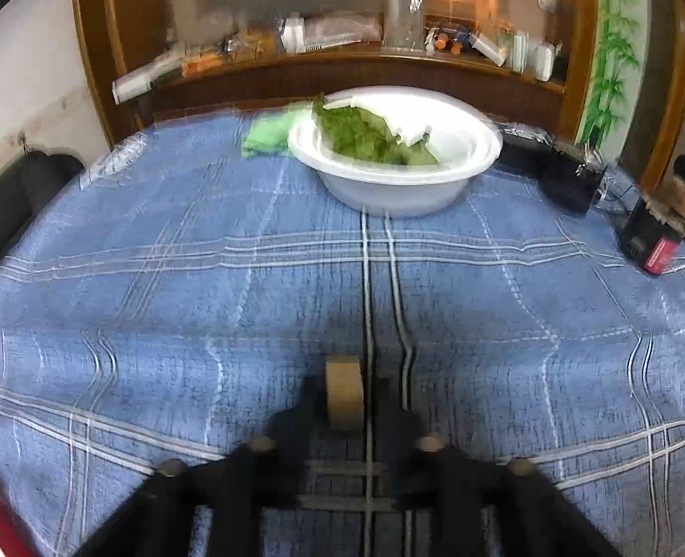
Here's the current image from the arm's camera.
1. Tell me the distance from the camera to the white bowl @ (398, 190). Measure in inches. Digits only.
6.8
2. How far does the camera sit from the green cloth @ (264, 136) in inches? Digits only.
11.7
3. Guess how far pixel (324, 189) is from the lens. Measure in inches. Digits only.
9.1
4. Give me the depth of pixel (197, 332). Measure in inches. Digits only.
5.6
